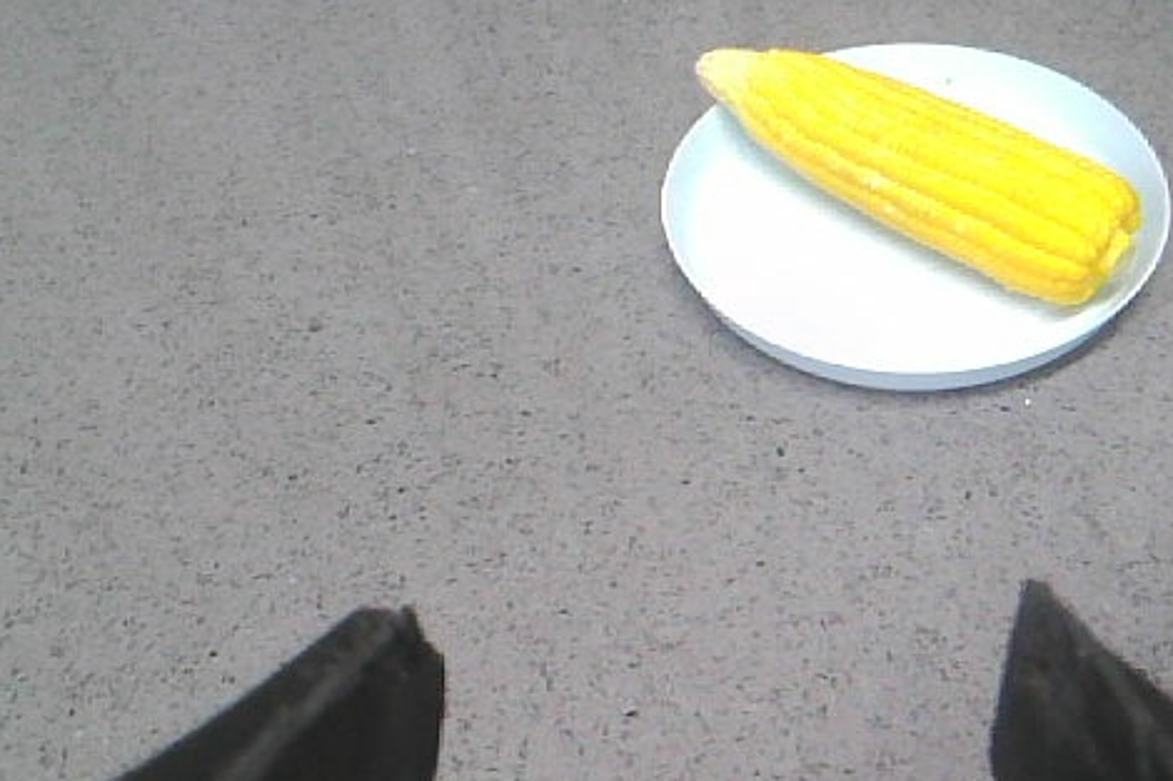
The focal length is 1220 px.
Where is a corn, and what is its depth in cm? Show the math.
Position in the image: (929, 163)
Edge pixels: (884, 225), (940, 97)
Apparent size = sqrt((940 - 884)^2 + (225 - 97)^2) = 140 px
Physical size: about 4.9 cm
Distance from the camera = focal length * physical size / apparent size = 1220 * 4.9 / 140 = 42.7 cm
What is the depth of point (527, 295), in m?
0.455
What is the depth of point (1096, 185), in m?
0.408
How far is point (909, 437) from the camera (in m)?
0.400
